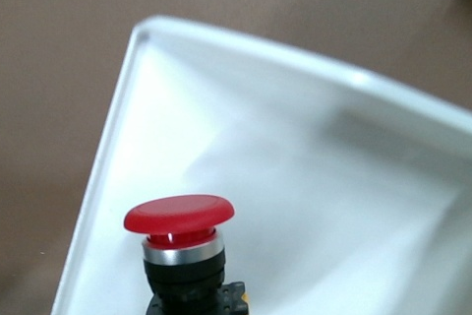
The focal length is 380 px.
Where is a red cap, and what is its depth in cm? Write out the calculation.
Location: (180, 221)
Edges: (125, 228), (233, 215)
Span in pixels = sqrt((233 - 125)^2 + (228 - 215)^2) = 109 px
Physical span ≈ 3.9 cm
Distance = focal length * physical span / span in pixels = 380 * 3.9 / 109 = 13.6 cm
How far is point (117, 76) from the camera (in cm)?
30.1
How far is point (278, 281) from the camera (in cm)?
19.8
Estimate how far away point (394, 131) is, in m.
0.171
